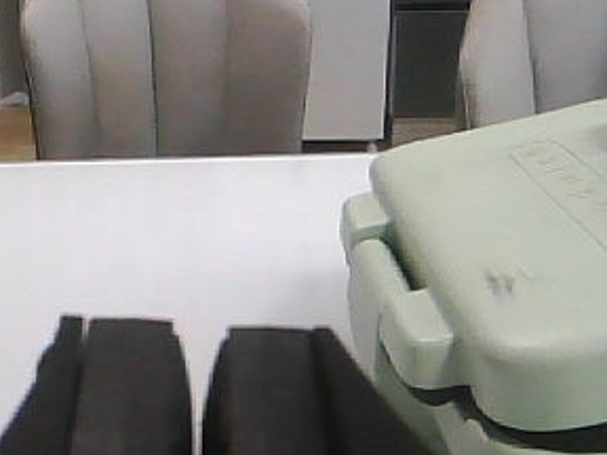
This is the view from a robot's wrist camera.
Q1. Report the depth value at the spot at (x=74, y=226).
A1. 29.7 inches.

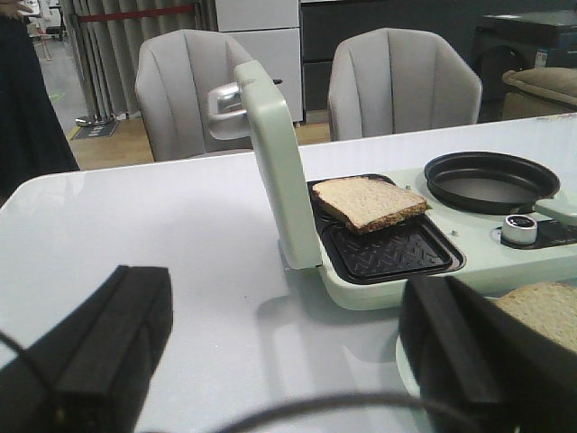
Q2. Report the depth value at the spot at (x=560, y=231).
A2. 19.3 inches.

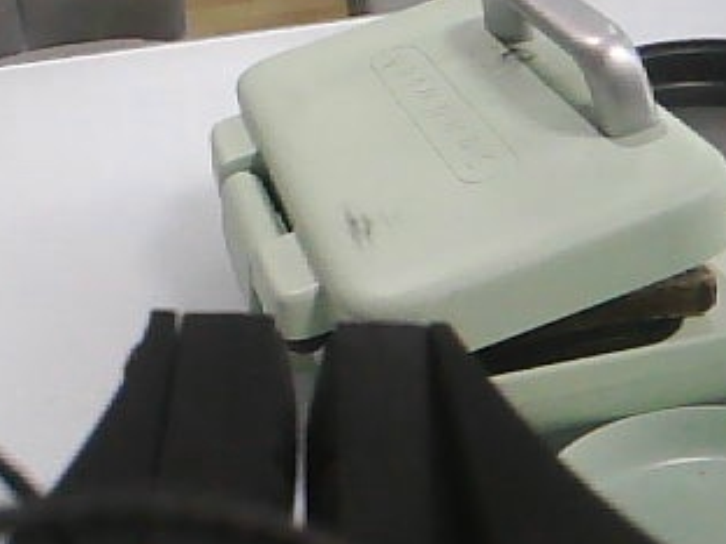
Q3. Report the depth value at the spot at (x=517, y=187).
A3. 17.9 inches.

